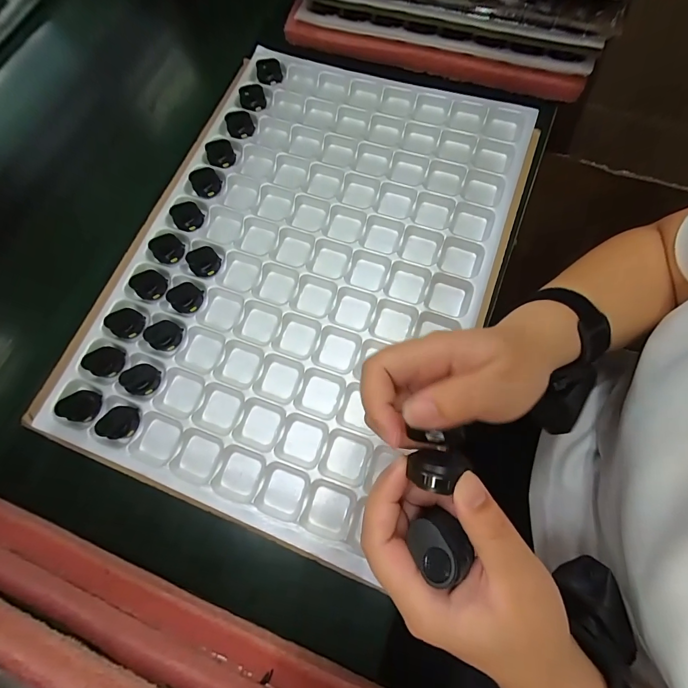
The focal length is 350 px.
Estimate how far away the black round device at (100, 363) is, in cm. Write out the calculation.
Opposite edges: (80, 362), (125, 362)
Physical span ≈ 4.4 cm
Apparent span = 125 - 80 = 45 px
Depth = focal length * physical span / apparent span = 350 * 4.4 / 45 = 34.2 cm
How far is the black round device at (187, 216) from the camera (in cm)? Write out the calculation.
Opposite edges: (169, 214), (204, 214)
Physical span ≈ 3.8 cm
Apparent span = 204 - 169 = 35 px
Depth = focal length * physical span / apparent span = 350 * 3.8 / 35 = 38.0 cm
